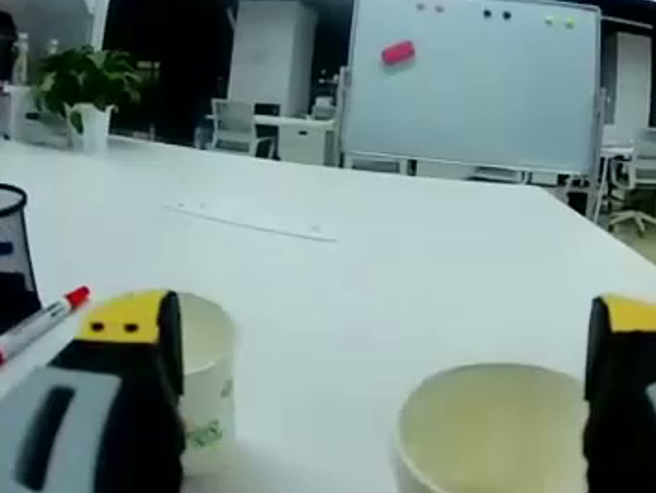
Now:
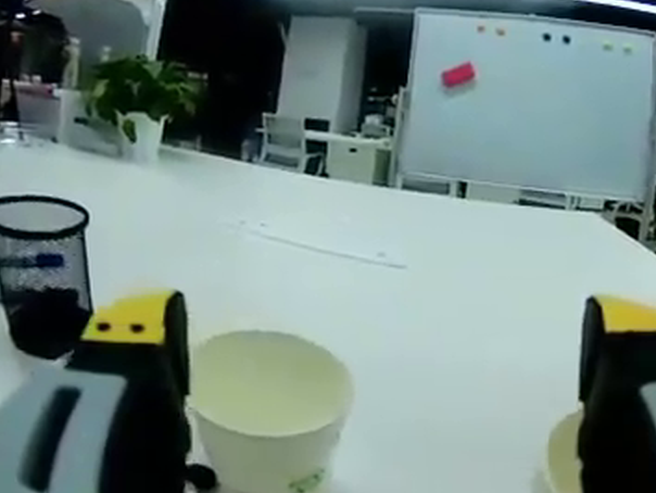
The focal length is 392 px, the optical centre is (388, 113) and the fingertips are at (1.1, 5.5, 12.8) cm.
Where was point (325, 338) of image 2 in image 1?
[263, 312]
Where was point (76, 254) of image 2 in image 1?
[19, 237]
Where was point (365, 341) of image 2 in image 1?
[308, 316]
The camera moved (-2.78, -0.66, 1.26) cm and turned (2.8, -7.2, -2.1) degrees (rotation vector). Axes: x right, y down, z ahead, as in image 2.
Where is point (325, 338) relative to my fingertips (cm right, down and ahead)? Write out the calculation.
In image 1: (263, 312)
Lens distortion: too large to triangulate
Estimated depth ≈ 29.2 cm
Right of the camera ≈ -5.4 cm
Down from the camera ≈ 19.2 cm
Offset = (right, down, depth) - fingertips = (-5.4, 19.2, 29.2) - (1.1, 5.5, 12.8) = (-6.5, 13.7, 16.4) cm
Between the fingers? no
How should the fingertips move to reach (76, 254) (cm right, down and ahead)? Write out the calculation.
In image 1: (19, 237)
Lens distortion: too large to triangulate
Estimated depth ≈ 18.6 cm
Right of the camera ≈ -20.8 cm
Down from the camera ≈ 9.4 cm
Offset = (right, down, depth) - fingertips = (-20.8, 9.4, 18.6) - (1.1, 5.5, 12.8) = (-21.9, 3.9, 5.8) cm
Between the fingers? no
